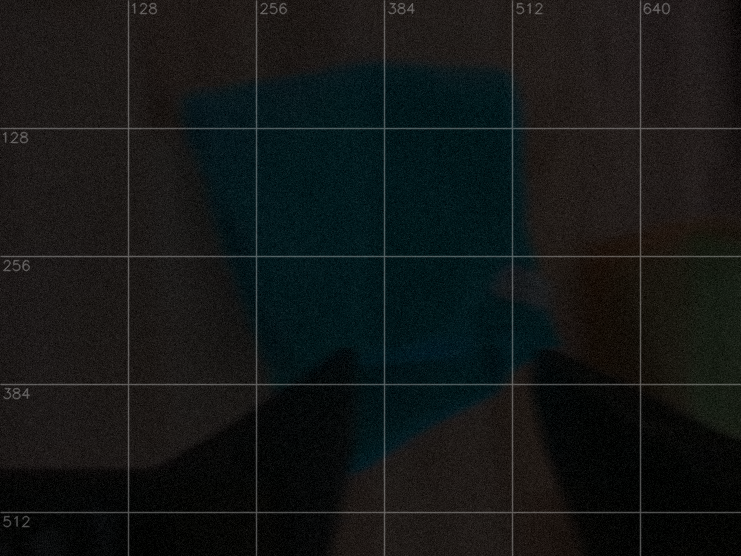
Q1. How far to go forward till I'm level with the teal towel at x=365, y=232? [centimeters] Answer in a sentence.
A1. Along the gripper's pointing direction, the teal towel at x=365, y=232 lies ahead of the fingertips by 11.1cm.

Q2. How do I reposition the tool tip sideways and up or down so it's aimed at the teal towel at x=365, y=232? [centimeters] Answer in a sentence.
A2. Depth aside, aligning with the teal towel at x=365, y=232 needs a move of 2.6cm left and 0.0cm up.

